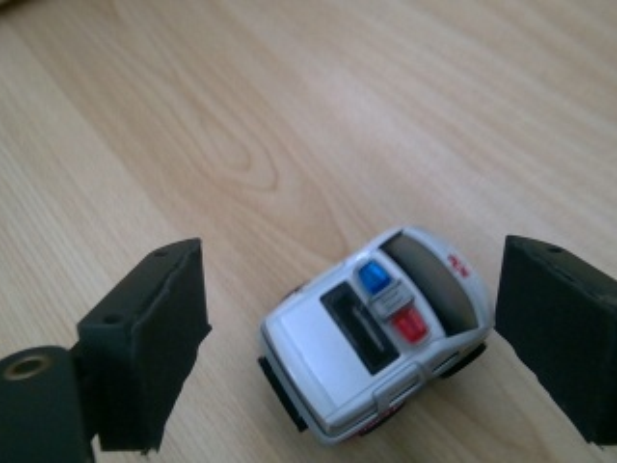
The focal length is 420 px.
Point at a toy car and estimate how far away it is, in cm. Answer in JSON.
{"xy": [382, 326], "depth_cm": 10.7}
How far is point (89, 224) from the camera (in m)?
0.155
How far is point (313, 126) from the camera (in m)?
0.159
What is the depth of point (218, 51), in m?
0.176
